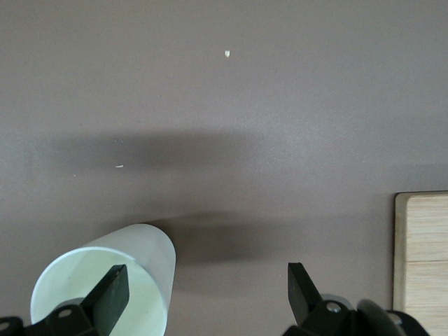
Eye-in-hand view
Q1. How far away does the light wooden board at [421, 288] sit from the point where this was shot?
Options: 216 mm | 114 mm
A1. 216 mm

